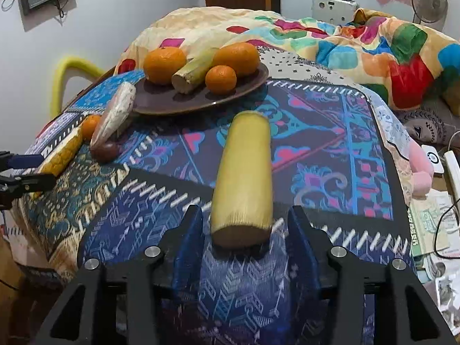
The colourful blanket @ [408, 63] is at a depth of 41.2 cm.
The real width of the pale yellow-green fruit @ [241, 219] is roughly 3.4 cm.
From where the picture was taken, the large orange @ [241, 56] is about 23.8 cm away.
From where the picture was taken, the pale yellow-green fruit @ [241, 219] is about 10.3 cm away.
